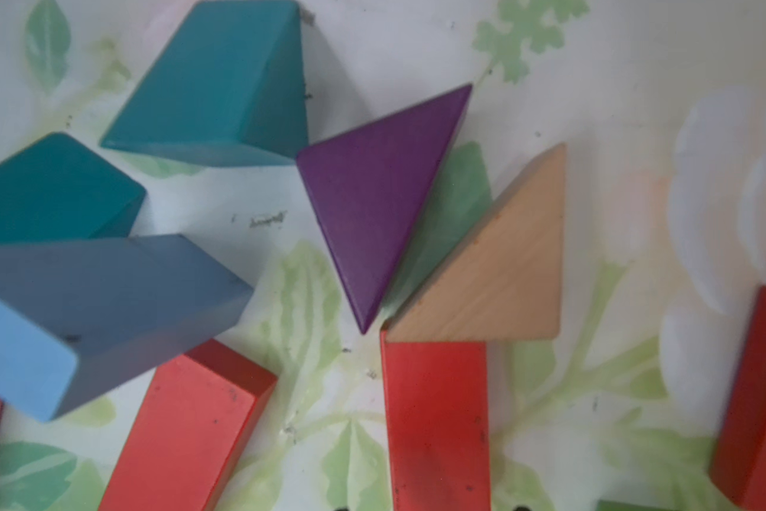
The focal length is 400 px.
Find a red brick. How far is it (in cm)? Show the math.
Pixel: (435, 430)
Edges: (387, 439), (488, 436)
Apparent size = sqrt((488 - 387)^2 + (439 - 436)^2) = 101 px
Real size ≈ 2.9 cm
Depth = focal length * real size / apparent size = 400 * 2.9 / 101 = 11.5 cm
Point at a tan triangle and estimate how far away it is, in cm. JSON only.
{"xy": [493, 272], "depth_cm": 9.2}
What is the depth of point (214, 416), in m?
0.117
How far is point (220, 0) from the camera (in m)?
0.108
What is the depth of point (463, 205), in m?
0.117
